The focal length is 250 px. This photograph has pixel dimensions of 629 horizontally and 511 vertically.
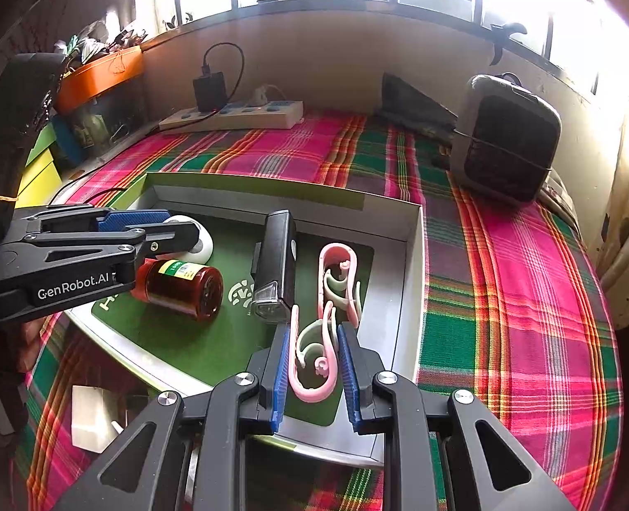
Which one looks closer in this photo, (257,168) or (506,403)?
(506,403)

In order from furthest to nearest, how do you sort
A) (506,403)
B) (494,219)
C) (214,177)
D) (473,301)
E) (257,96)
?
(257,96) → (494,219) → (214,177) → (473,301) → (506,403)

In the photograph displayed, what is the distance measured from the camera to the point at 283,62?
0.349m

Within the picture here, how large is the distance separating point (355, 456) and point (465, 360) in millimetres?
84

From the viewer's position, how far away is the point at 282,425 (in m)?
0.102

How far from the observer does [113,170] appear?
0.298 meters

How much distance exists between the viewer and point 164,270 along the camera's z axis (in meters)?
0.126

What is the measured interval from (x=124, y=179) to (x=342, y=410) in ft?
1.213

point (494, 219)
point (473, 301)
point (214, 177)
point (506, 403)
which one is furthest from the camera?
point (494, 219)

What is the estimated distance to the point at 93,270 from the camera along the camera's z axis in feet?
0.235

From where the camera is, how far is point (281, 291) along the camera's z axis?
12.2 cm

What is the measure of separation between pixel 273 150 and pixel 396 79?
234 millimetres

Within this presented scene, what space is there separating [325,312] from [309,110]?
39.4cm

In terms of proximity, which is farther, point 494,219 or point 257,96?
point 257,96

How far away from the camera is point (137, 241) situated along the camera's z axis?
0.103 meters

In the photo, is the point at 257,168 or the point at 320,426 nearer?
the point at 320,426

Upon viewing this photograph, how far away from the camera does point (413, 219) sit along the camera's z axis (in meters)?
0.159

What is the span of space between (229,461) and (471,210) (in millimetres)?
263

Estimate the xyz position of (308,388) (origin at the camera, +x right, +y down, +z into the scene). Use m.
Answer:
(-0.003, 0.064, 0.110)

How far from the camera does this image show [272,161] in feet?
0.831

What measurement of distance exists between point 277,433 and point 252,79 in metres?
0.509

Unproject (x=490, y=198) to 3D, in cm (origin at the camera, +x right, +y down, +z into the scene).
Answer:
(19.6, -6.5, 23.1)

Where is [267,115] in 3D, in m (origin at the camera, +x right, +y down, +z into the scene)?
(-0.067, -0.202, 0.323)
